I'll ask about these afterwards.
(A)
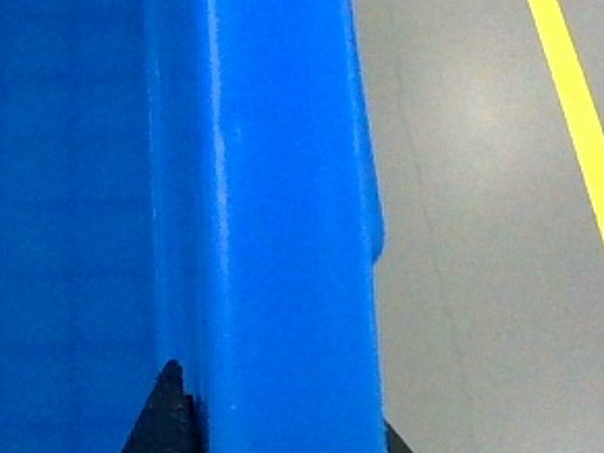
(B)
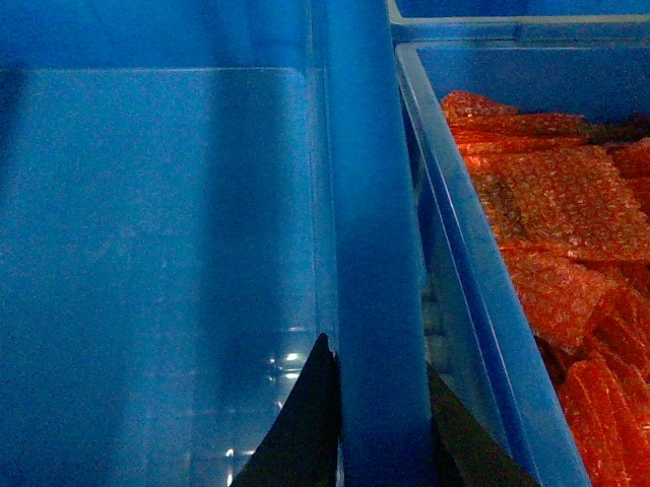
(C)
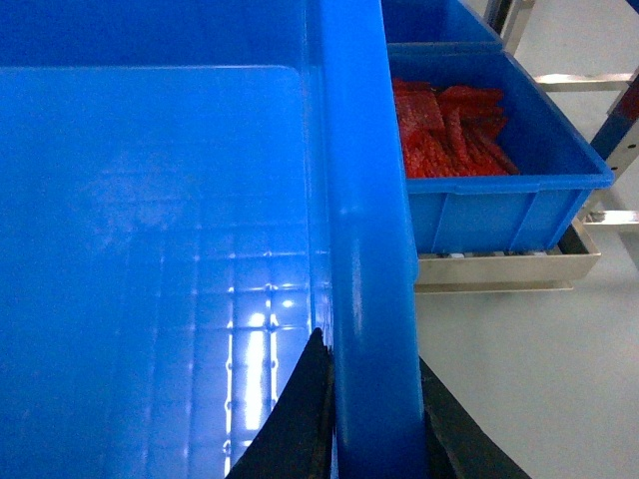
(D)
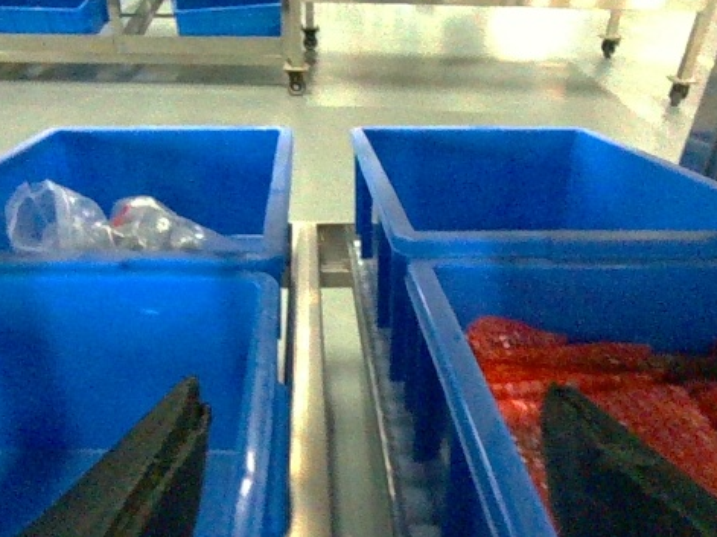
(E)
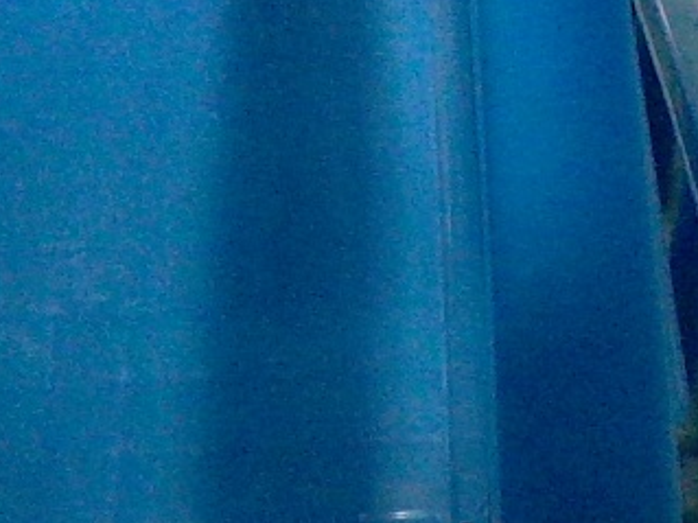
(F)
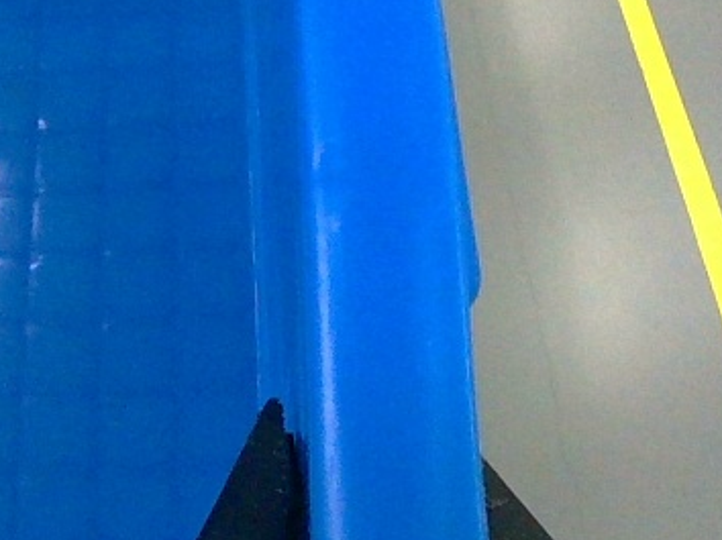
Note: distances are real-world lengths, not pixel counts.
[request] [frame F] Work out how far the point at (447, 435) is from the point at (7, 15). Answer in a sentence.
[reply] It comes to 9.2 in.
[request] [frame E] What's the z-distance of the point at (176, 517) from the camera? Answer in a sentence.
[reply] The camera is 8.9 in from the point at (176, 517).
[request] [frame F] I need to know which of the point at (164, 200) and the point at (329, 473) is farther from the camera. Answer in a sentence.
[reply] The point at (164, 200) is farther.
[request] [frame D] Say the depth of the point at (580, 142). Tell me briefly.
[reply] 35.9 in from the camera.
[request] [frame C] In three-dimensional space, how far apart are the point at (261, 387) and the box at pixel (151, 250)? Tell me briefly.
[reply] Roughly 4.2 in.
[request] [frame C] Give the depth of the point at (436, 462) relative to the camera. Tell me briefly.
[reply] 2.6 in from the camera.
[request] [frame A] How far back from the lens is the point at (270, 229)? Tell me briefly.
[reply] Estimated at 3.1 in.
